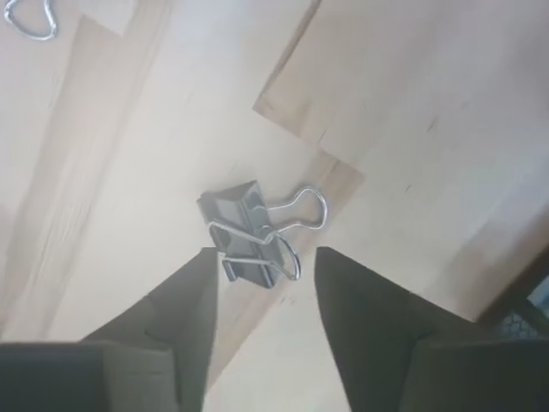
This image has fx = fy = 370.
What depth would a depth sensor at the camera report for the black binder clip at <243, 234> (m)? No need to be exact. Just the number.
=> 0.13
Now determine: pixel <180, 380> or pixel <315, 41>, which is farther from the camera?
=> pixel <315, 41>
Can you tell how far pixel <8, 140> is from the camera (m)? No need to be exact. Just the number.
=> 0.12
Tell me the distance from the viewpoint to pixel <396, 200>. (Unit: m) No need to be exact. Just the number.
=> 0.14
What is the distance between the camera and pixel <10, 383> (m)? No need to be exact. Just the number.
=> 0.03
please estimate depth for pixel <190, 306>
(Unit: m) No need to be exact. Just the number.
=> 0.07
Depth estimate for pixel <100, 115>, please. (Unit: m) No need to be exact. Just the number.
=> 0.12
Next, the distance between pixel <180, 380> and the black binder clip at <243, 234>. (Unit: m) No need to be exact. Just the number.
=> 0.07
